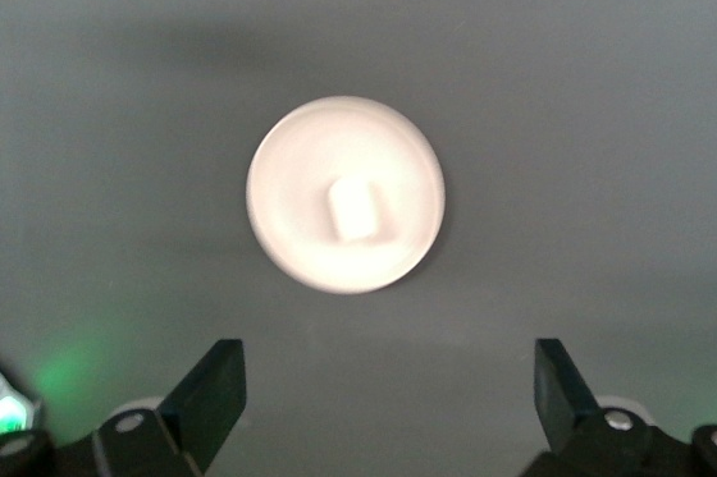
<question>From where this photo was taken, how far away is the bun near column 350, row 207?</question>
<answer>47.8 centimeters</answer>
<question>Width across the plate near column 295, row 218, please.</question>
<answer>19.7 centimeters</answer>
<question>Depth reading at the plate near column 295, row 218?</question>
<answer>51.9 centimeters</answer>
